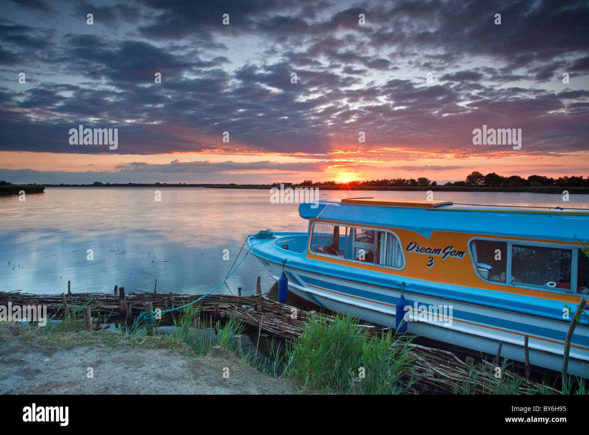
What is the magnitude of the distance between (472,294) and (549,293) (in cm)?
124

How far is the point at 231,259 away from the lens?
19047 mm

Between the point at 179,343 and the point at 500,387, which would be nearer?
the point at 500,387

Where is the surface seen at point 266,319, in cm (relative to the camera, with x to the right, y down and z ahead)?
(-71, 261, 865)

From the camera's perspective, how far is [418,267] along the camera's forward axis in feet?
25.0

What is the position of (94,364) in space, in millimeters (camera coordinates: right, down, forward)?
(-3078, 2274, 5223)

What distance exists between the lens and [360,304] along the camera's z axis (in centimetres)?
827

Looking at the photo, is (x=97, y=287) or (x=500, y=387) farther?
(x=97, y=287)

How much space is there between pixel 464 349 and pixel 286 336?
3853 millimetres

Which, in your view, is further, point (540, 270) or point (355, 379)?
point (540, 270)

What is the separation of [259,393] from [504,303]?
4.74m

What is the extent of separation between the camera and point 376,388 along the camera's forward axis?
473 centimetres

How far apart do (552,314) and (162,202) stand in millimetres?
80233

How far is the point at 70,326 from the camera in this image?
7293 mm

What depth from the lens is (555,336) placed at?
595cm

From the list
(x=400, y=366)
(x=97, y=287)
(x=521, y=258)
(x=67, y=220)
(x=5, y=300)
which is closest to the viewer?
(x=400, y=366)

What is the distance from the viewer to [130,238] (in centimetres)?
2591

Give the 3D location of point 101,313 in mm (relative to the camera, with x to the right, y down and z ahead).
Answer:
(-5536, 2746, 9703)

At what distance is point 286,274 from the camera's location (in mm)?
9922

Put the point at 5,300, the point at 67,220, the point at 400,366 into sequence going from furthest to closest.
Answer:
the point at 67,220 → the point at 5,300 → the point at 400,366

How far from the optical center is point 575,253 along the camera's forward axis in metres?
5.95

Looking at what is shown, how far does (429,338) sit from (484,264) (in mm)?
2024

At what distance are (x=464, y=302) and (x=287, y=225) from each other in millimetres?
25245
